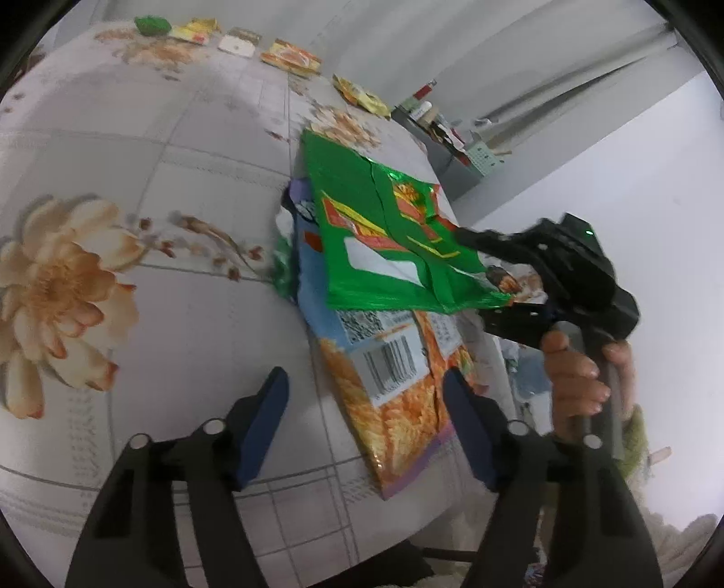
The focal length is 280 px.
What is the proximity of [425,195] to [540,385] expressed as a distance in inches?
59.14

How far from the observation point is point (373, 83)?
78.4 centimetres

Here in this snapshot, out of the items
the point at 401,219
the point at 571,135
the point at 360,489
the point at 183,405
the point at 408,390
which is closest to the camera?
the point at 183,405

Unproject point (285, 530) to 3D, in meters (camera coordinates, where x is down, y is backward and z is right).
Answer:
(0.099, -0.089, -0.034)

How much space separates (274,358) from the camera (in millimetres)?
127

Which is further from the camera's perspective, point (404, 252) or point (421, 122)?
point (421, 122)

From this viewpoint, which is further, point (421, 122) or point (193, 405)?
point (421, 122)

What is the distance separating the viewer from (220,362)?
0.109 m

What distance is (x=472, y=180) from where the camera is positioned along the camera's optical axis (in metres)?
1.190

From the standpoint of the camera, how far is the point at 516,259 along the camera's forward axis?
183 mm

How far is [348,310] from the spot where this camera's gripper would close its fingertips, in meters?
0.034

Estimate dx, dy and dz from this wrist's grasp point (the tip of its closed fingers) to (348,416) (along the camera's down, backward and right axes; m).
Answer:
(0.024, -0.008, -0.007)

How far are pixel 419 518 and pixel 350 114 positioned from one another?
457 millimetres

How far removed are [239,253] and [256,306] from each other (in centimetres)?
3.2

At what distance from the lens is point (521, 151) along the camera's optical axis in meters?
1.125

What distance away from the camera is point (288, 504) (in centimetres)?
9.7

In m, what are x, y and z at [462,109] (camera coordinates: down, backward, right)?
(-0.971, -1.067, 0.497)

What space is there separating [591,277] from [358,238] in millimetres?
163

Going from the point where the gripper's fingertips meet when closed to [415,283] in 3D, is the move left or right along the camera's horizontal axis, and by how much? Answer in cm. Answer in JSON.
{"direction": "right", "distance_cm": 2.8}

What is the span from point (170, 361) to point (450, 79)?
1.382 m

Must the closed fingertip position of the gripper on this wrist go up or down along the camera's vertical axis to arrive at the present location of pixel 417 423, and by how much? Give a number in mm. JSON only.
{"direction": "down", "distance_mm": 33}

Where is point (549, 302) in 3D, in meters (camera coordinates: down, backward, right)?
(-0.002, -0.168, 0.134)

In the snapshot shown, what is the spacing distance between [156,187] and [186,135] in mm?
60

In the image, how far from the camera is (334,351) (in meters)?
0.135

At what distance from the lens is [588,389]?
0.411ft

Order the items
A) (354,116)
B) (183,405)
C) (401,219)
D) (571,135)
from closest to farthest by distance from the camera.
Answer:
(183,405)
(401,219)
(354,116)
(571,135)

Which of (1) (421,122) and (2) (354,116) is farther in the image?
(1) (421,122)
